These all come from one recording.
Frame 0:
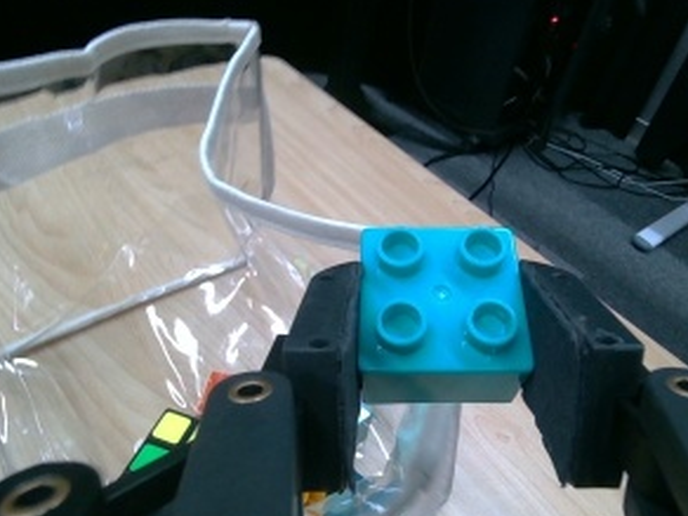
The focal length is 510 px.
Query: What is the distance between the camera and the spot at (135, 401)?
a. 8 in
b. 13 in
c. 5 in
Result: b.
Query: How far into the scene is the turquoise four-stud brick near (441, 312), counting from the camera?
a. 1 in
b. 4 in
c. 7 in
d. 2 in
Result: b.
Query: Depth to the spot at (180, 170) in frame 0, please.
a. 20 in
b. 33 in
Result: a.
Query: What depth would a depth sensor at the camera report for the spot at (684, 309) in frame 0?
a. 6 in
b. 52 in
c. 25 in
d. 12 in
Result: b.
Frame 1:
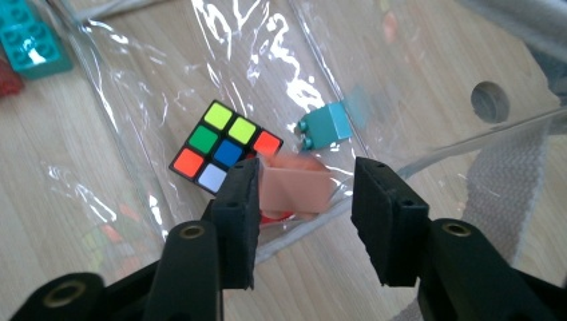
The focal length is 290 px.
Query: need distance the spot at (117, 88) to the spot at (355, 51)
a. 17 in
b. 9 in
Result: b.
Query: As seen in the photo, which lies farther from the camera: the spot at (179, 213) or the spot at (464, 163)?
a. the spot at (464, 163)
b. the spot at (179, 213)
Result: a.
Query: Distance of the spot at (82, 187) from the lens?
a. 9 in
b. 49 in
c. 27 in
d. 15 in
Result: a.
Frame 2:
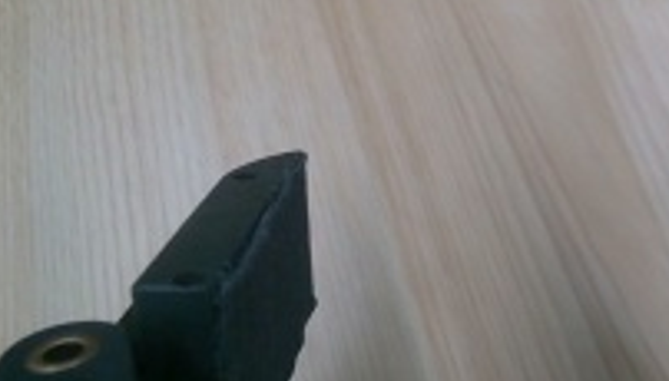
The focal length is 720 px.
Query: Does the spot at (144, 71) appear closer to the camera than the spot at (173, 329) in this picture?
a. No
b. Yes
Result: a.
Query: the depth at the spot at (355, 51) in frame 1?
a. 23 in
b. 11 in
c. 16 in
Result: b.
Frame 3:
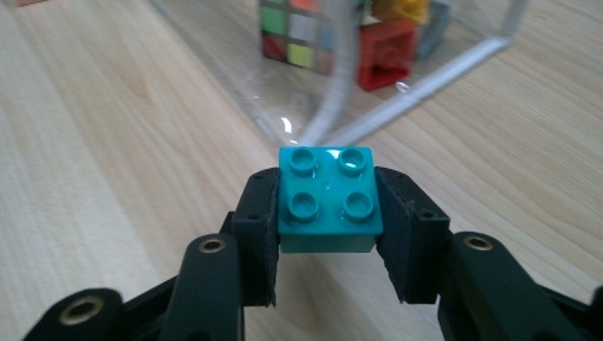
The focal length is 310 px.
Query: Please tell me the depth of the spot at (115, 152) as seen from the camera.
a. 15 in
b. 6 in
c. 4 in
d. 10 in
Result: b.
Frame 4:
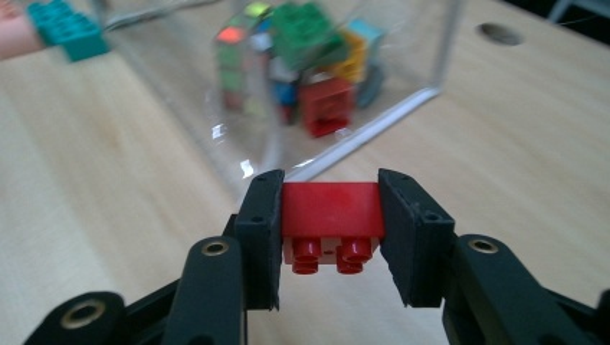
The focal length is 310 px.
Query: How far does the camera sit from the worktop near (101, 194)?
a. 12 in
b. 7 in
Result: b.
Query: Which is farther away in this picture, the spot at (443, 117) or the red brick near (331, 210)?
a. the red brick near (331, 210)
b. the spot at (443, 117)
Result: b.
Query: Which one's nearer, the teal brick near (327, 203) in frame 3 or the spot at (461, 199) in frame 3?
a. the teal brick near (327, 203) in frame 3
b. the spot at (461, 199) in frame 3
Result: a.
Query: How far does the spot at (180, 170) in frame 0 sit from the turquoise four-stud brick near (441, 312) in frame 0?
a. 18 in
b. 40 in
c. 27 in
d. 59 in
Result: a.
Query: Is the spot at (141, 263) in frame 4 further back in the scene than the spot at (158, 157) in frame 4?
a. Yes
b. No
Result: b.
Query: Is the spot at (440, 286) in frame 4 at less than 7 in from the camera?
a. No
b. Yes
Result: b.
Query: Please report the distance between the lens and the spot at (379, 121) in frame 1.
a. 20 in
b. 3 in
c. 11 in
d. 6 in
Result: c.
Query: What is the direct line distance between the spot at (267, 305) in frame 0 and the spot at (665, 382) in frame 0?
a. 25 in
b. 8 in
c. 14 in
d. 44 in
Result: c.
